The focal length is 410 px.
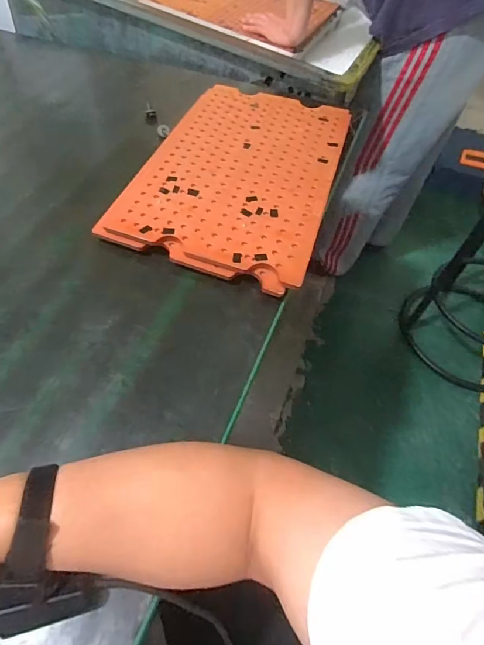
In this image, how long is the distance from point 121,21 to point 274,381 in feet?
3.302

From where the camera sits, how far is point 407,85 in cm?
85.1

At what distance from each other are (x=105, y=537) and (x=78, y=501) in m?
0.029

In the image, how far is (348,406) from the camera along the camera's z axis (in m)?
1.238

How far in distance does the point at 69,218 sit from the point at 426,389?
3.551 feet

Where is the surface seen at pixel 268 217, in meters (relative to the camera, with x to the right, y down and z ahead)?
(0.031, -0.136, 0.515)

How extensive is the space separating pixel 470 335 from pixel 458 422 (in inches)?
9.76

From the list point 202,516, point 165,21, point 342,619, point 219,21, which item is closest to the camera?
point 342,619

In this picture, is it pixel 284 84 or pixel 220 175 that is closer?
pixel 220 175

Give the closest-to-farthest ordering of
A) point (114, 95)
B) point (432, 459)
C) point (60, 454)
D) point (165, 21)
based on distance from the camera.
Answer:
point (60, 454) < point (114, 95) < point (165, 21) < point (432, 459)

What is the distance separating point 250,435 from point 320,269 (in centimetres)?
55.4

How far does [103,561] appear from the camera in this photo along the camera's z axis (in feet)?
0.987

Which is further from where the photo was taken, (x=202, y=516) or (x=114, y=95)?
(x=114, y=95)

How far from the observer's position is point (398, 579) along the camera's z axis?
246mm

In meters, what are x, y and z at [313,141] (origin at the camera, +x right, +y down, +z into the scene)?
(0.106, -0.279, 0.604)

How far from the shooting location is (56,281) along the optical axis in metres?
0.467

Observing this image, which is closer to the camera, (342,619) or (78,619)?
(342,619)

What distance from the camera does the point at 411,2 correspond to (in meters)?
0.725

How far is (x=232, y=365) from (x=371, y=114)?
782mm

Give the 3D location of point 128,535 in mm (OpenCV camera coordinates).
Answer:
(-80, 139, 307)

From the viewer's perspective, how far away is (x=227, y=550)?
321 millimetres

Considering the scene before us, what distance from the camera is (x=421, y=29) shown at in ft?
2.474

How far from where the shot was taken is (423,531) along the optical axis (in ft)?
0.872
